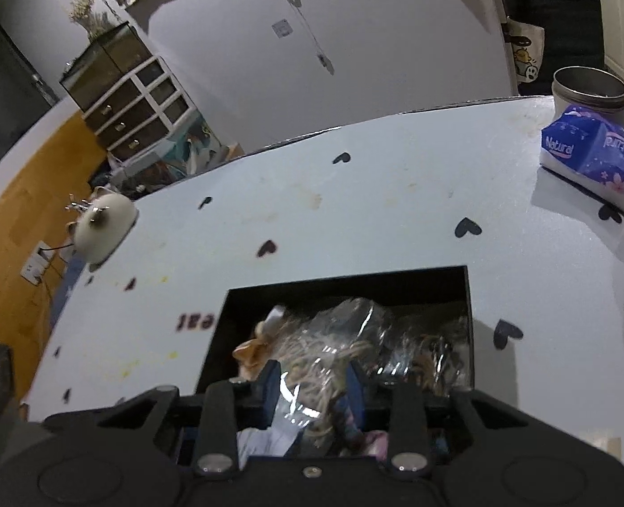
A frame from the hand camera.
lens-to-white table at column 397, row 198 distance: 14.7 in
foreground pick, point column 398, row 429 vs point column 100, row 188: Point column 398, row 429
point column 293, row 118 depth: 47.5 in
